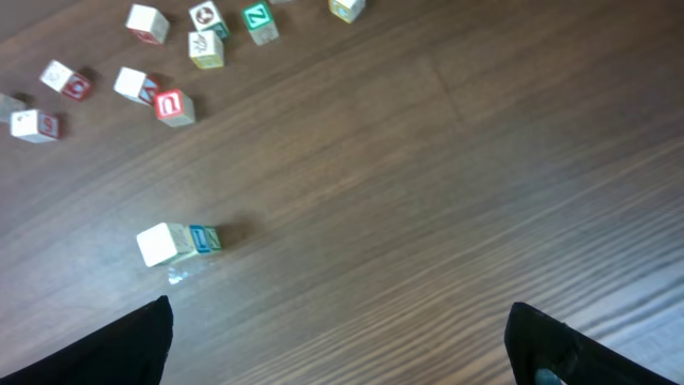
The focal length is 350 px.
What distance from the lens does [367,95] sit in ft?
1.327

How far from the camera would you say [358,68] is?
16.12 inches

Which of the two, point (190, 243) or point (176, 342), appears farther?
point (176, 342)

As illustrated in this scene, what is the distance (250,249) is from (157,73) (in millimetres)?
250

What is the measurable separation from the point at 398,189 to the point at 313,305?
0.156 meters

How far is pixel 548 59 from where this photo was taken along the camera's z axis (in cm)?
39.5

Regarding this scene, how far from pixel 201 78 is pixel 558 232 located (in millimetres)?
445

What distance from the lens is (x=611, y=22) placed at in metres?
0.396

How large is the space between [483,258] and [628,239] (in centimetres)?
15.3

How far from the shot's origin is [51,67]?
15.96 inches

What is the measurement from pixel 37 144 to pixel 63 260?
0.490ft

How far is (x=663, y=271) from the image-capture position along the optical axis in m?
0.356

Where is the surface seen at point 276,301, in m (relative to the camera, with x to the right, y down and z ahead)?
(-0.068, 0.120, 0.379)

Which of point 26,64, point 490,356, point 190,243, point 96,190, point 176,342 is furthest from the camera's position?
point 26,64

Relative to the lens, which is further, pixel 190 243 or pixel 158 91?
pixel 158 91

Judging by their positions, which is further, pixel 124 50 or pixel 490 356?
pixel 124 50

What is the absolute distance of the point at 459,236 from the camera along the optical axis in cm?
37.4

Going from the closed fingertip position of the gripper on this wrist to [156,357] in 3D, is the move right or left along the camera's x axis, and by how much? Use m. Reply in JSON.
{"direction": "left", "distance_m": 0.046}

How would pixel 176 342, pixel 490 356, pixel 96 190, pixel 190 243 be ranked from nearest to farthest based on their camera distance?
pixel 190 243, pixel 490 356, pixel 176 342, pixel 96 190

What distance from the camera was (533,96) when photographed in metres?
0.390

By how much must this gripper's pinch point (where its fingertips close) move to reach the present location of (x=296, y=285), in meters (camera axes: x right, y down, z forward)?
(-0.046, 0.067, 0.285)

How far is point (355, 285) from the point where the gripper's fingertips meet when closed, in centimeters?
28.9

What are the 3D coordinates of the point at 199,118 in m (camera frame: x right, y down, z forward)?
(-0.167, -0.088, 0.416)

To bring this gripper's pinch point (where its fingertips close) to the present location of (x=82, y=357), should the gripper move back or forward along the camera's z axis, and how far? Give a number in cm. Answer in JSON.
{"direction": "back", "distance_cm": 3.2}

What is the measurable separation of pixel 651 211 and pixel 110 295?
0.602 metres

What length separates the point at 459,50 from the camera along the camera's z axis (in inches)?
15.90

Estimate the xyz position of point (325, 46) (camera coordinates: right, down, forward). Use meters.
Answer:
(-0.016, -0.175, 0.417)
